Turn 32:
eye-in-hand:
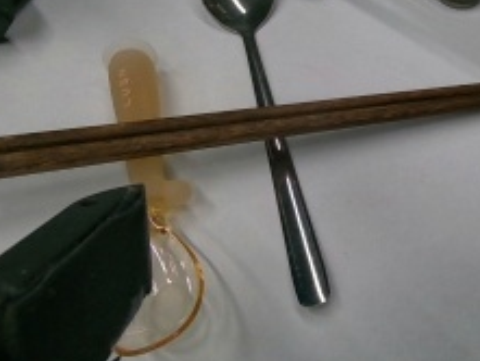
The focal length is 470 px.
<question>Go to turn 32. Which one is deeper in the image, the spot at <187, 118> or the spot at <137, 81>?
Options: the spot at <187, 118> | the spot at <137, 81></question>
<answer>the spot at <137, 81></answer>
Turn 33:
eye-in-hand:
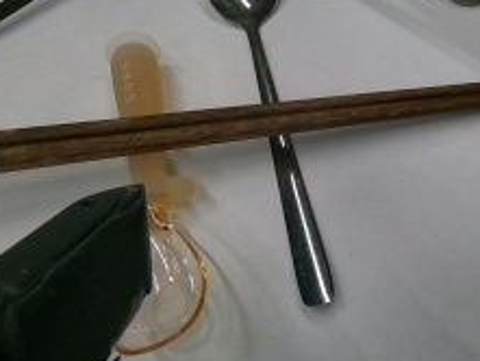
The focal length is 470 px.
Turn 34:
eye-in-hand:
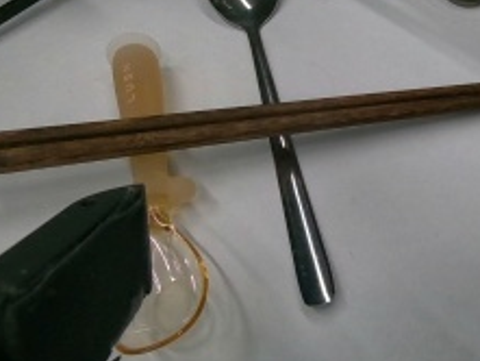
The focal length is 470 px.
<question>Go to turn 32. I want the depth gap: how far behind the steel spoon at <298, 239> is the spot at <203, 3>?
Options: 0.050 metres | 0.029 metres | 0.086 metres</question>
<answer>0.086 metres</answer>
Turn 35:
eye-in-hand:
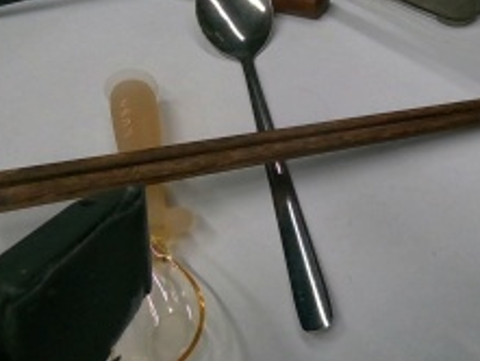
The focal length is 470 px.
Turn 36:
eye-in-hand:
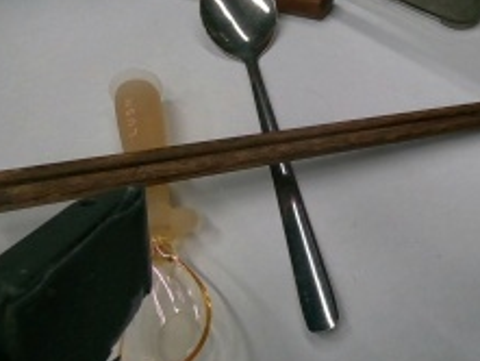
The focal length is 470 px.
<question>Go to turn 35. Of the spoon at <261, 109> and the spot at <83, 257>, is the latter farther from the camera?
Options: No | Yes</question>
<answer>No</answer>
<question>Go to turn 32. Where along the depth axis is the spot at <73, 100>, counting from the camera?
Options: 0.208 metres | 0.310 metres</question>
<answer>0.208 metres</answer>
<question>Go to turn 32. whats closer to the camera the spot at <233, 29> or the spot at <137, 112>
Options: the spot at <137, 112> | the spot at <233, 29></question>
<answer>the spot at <137, 112></answer>
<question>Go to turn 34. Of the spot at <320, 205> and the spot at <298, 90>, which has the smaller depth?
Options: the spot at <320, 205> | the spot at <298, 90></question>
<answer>the spot at <320, 205></answer>
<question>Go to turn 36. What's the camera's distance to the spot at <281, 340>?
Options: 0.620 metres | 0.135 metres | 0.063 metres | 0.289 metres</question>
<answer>0.135 metres</answer>
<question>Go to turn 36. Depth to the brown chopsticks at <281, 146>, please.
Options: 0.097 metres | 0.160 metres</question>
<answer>0.160 metres</answer>
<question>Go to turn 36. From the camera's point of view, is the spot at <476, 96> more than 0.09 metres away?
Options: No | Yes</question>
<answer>Yes</answer>
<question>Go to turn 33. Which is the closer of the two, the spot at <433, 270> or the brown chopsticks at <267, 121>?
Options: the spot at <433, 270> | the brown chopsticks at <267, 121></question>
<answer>the spot at <433, 270></answer>
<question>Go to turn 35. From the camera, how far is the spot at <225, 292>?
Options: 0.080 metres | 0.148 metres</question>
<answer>0.148 metres</answer>
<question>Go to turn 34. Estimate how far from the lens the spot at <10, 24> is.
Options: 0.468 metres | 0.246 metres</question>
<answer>0.246 metres</answer>
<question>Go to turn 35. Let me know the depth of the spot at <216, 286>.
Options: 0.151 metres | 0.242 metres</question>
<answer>0.151 metres</answer>
